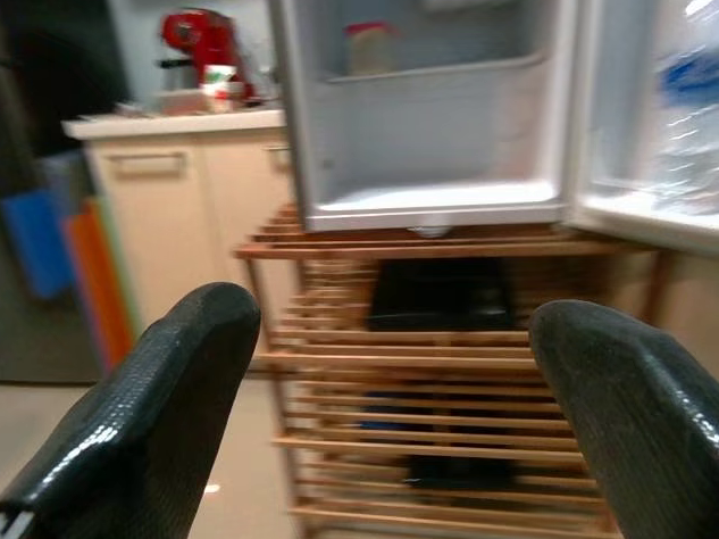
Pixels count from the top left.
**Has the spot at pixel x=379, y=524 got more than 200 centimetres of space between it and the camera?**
Nope.

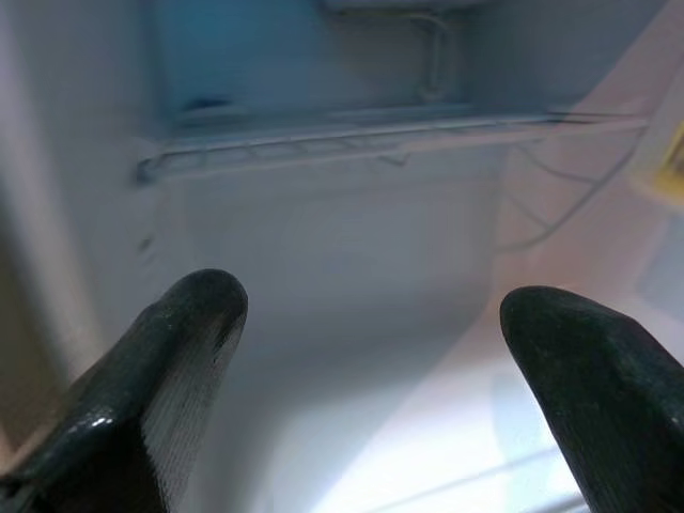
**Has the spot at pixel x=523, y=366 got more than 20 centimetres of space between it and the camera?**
Nope.

